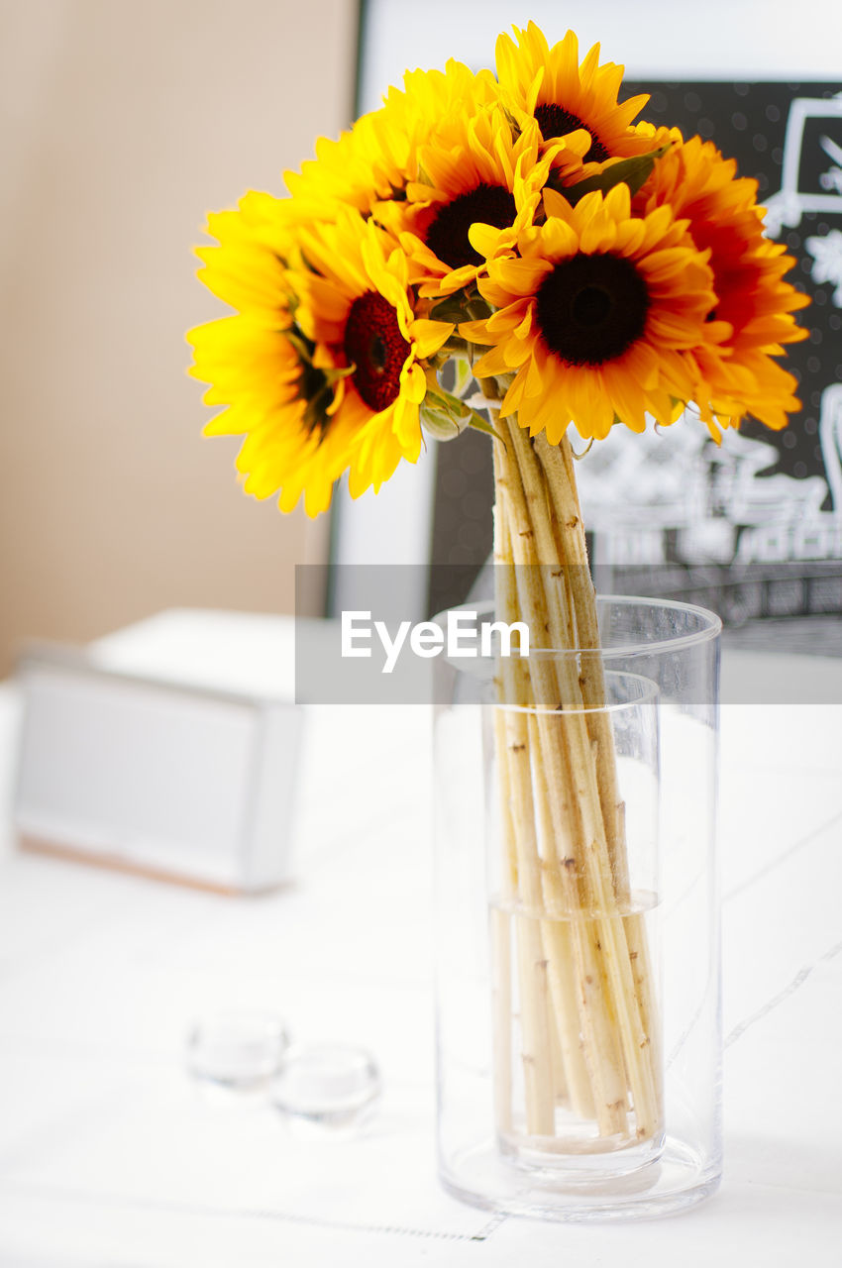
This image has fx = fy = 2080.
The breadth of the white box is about 19.7 centimetres.
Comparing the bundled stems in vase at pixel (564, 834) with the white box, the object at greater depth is the white box.
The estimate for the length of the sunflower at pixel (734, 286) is 14.0 centimetres.
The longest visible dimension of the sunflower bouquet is 51.2 centimetres.
